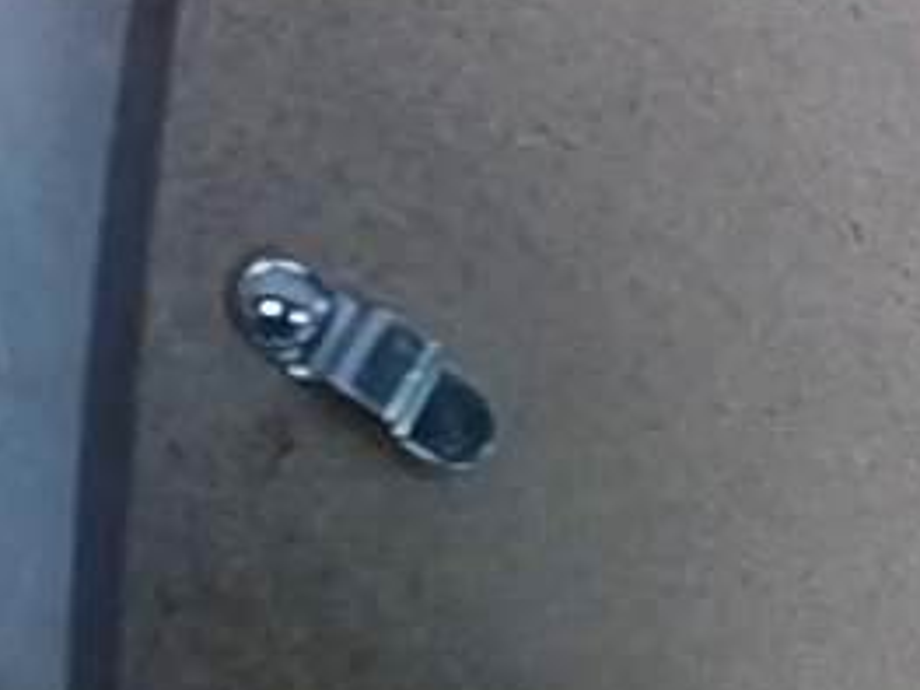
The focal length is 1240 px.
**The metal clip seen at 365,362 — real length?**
0.027 meters.

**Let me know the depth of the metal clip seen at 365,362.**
0.104 meters.

